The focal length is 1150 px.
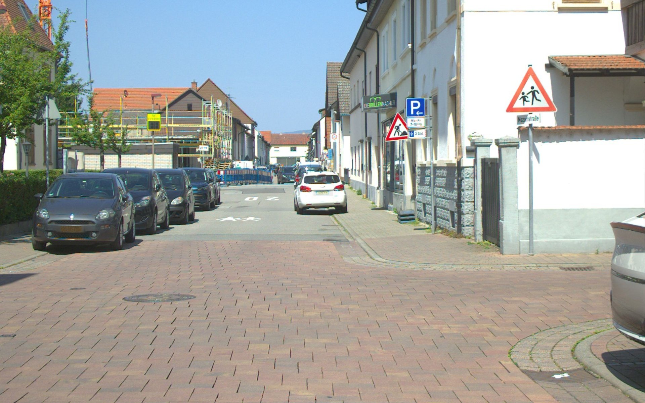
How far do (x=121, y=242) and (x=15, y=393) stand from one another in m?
14.0

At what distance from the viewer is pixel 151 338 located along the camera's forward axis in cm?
1027

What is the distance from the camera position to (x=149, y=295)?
13306mm

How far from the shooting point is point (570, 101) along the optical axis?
2271 cm

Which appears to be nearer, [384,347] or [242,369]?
[242,369]

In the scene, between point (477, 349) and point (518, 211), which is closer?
point (477, 349)

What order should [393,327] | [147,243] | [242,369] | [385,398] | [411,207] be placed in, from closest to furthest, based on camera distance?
[385,398], [242,369], [393,327], [147,243], [411,207]

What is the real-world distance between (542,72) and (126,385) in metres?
11.8

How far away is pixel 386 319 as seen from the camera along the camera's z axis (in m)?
11.3

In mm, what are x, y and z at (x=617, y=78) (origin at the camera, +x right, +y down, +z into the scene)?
(5872, -2328, 22713)

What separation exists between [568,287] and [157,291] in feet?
16.2

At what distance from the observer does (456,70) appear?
83.0 ft

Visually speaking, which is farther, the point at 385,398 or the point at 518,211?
the point at 518,211

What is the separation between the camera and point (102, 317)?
38.1ft

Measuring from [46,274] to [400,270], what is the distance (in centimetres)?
523

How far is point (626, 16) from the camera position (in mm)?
22625

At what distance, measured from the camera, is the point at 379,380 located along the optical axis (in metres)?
8.55

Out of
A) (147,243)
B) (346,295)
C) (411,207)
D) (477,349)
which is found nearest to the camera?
(477,349)

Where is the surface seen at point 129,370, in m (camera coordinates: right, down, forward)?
(-1.46, 1.32, 8.85)

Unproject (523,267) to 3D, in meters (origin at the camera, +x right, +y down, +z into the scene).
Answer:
(3.04, 1.04, 17.21)

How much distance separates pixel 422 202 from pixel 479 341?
70.3 feet

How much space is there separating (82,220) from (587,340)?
43.2 feet

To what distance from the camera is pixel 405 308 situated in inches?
480
